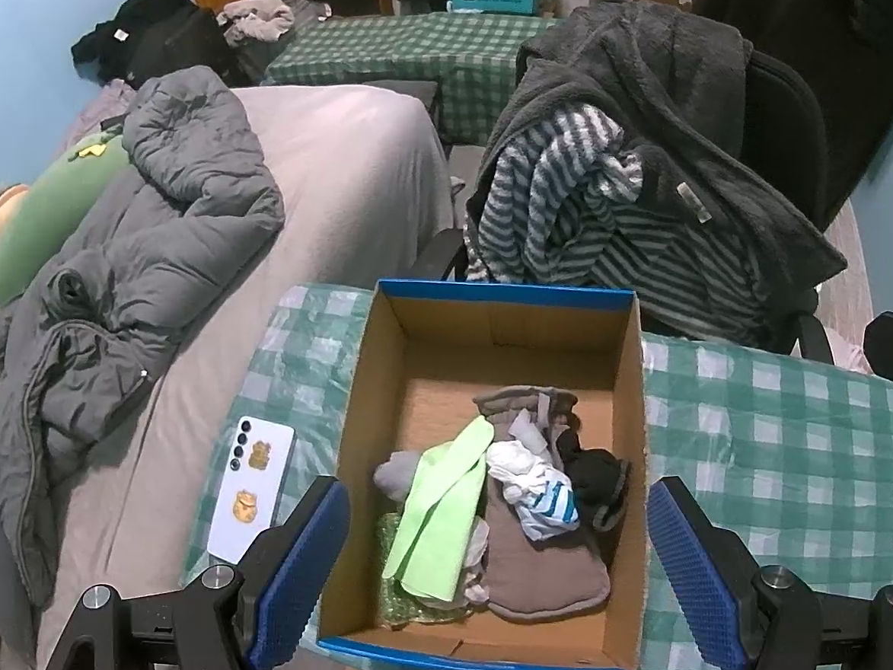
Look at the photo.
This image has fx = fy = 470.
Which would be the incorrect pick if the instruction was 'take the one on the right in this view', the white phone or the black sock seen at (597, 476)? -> the white phone
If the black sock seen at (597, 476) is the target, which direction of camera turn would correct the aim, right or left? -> right
